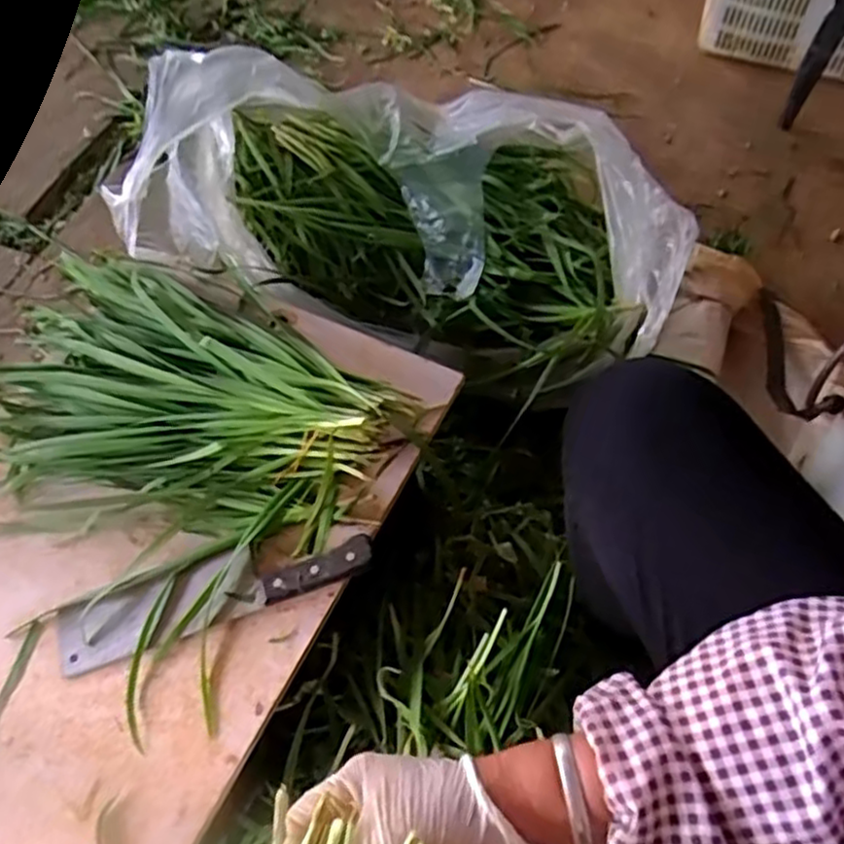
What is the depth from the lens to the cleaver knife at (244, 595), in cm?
59.8
